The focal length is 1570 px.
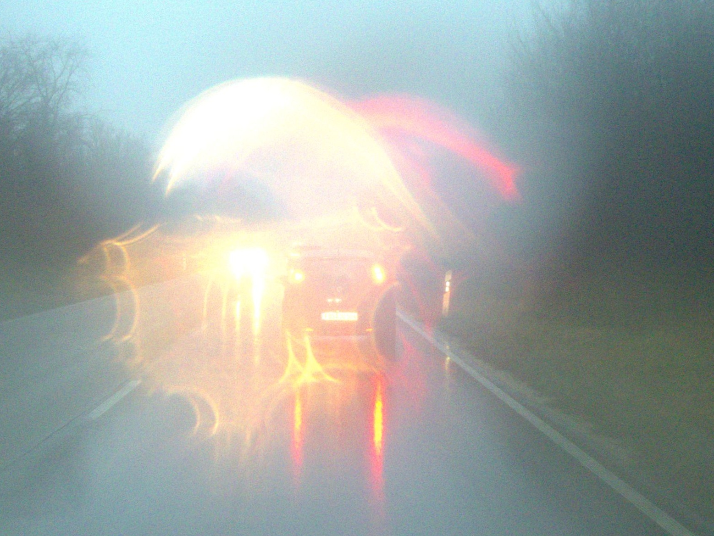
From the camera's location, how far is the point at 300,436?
21.9m

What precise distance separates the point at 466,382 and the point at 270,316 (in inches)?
406

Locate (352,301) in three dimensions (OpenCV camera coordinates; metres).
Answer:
(-0.07, 0.46, 21.88)

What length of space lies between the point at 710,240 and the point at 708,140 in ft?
6.98

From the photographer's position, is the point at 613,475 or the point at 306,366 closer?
the point at 613,475

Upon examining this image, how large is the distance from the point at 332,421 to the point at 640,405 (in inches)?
318

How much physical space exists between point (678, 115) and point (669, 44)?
3.55 m

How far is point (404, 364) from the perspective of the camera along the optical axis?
21840 millimetres

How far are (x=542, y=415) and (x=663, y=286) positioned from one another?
658 inches

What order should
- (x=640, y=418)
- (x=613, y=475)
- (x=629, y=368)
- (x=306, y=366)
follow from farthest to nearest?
(x=306, y=366), (x=629, y=368), (x=640, y=418), (x=613, y=475)

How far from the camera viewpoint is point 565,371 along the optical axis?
57.6 ft

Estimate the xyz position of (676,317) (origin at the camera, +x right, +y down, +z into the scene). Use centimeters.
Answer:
(621, 97, 3070)

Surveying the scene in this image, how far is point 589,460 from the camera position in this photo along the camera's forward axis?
11259mm

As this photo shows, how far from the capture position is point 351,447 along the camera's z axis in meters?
22.0

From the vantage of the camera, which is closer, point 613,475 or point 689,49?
point 613,475

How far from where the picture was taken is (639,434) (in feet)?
41.9

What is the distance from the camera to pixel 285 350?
21887 mm

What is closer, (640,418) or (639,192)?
(640,418)

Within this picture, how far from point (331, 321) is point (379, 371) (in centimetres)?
96

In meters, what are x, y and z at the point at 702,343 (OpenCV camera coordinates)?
(5.34, 1.16, 24.41)

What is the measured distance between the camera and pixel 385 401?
2197cm

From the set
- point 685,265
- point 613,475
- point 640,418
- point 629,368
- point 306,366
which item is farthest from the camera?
point 685,265

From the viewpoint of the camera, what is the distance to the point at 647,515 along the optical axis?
948 cm
